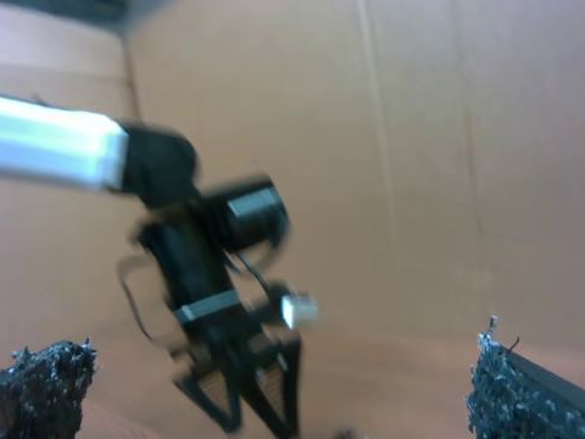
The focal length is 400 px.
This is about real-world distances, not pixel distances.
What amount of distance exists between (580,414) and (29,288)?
106.0cm

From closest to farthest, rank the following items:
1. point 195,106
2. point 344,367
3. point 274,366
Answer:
point 274,366, point 344,367, point 195,106

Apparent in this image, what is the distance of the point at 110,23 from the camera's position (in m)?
1.083

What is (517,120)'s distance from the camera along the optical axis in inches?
21.19

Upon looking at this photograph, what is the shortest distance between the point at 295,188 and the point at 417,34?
34.2 centimetres

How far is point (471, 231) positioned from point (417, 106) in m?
0.208

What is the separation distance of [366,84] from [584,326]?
474mm

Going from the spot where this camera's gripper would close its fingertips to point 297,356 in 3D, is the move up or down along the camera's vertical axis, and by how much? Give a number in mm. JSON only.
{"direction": "down", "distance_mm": 75}

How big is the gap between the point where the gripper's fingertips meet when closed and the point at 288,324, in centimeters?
28.2

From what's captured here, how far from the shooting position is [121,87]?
1.092 meters

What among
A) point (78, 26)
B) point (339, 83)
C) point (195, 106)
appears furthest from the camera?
point (78, 26)

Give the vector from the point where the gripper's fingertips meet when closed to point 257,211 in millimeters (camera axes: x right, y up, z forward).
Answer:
(-30, 42, 263)

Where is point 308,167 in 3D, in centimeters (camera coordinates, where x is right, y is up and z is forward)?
(3.1, 9.9, 75.8)

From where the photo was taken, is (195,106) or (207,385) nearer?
(207,385)

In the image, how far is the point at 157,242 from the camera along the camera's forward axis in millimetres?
337

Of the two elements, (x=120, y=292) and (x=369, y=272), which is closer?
(x=369, y=272)

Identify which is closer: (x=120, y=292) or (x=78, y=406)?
(x=78, y=406)

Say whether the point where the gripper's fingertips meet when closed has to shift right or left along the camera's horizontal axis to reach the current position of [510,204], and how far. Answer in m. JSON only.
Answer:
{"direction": "right", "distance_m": 0.311}

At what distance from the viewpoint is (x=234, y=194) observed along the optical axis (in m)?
0.357

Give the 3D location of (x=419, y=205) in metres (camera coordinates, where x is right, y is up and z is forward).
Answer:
(0.206, 0.023, 0.644)

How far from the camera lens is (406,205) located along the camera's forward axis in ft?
2.154

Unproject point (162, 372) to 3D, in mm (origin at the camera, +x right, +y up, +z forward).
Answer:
(-237, -280, 718)

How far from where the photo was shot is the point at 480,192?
584 mm

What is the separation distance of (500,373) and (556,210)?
0.545m

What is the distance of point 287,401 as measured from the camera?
1.005 ft

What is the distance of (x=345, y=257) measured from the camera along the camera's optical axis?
0.747 meters

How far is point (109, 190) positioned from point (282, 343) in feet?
0.599
